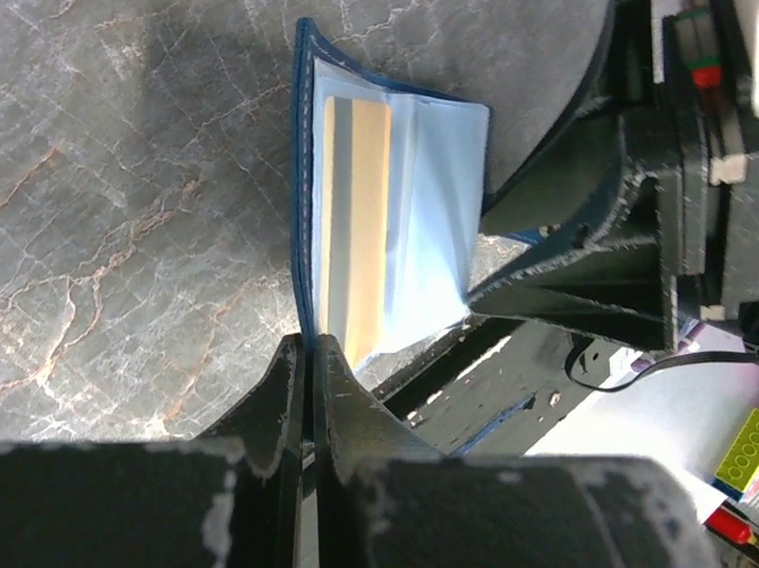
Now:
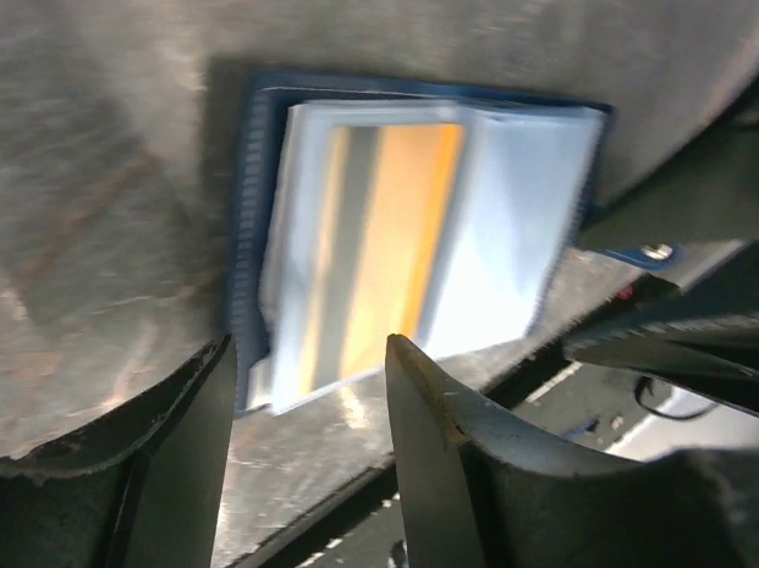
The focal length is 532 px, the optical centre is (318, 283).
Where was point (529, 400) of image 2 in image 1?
[459, 378]
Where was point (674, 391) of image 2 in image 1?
[611, 368]
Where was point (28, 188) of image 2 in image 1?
out of view
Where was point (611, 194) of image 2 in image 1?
[504, 179]
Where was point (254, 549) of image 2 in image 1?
hidden
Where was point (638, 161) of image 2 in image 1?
[526, 148]
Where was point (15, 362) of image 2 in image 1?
out of view
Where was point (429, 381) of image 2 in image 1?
on the gripper
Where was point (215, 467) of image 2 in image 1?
on the gripper
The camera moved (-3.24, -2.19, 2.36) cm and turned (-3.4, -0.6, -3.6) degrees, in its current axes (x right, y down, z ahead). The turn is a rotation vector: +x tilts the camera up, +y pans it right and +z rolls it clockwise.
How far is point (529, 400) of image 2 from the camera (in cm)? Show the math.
Same point in image 1: (459, 378)
Lens distortion: small
With the camera's turn undone = (459, 378) rotated by (3.4, 0.6, 3.6) degrees = (458, 355)
Disparity in x = 458 − 529 = -71 px
Pixels from centre = 458 − 318 = 140 px
Depth = (focal length × move right − pixels from centre × move ahead) / disparity = (532 × (-3.24) − 140 × 2.36) / (-71) = (-1723.68 − 330.4) / (-71) = -2054.08 / (-71) = 28.9 cm
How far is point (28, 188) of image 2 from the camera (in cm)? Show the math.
Same point in image 1: out of view, so can't triangulate
Depth by eye ≈ 12.5 cm
